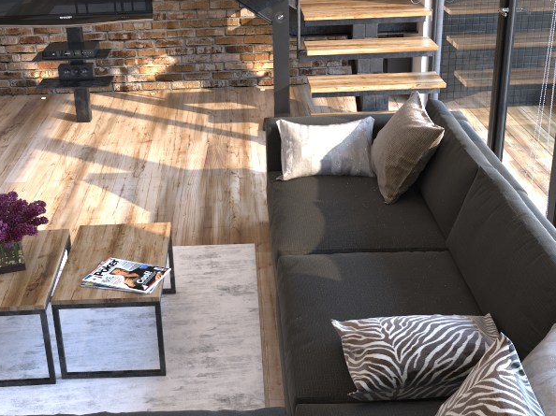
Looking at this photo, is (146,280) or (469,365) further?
(146,280)

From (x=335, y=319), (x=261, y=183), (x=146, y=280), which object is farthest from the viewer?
(x=261, y=183)

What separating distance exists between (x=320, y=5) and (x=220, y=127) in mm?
1197

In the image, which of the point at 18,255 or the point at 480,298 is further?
the point at 18,255

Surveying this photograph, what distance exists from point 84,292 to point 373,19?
3.58 meters

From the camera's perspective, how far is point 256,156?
17.6 feet

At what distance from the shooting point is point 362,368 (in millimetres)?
2433

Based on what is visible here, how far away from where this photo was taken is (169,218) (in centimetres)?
450

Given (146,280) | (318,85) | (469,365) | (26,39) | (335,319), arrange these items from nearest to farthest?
(469,365)
(335,319)
(146,280)
(318,85)
(26,39)

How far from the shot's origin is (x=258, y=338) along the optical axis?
3.39 m

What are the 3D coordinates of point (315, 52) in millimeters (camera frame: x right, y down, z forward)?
(254, -1049, 5624)

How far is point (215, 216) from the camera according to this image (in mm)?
4514

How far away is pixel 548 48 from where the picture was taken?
12.8ft

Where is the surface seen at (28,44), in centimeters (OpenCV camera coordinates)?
(-203, -133, 664)

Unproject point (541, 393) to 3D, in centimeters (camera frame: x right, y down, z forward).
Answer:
(63, 45, 205)

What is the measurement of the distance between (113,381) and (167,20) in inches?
163

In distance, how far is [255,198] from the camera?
15.5 feet

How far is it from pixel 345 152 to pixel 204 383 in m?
1.39

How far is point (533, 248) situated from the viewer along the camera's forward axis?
2.66 meters

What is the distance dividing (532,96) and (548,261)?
1.80 m

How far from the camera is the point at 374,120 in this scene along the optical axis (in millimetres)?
4134

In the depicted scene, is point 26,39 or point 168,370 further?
point 26,39

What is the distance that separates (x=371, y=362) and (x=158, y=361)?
1.12m
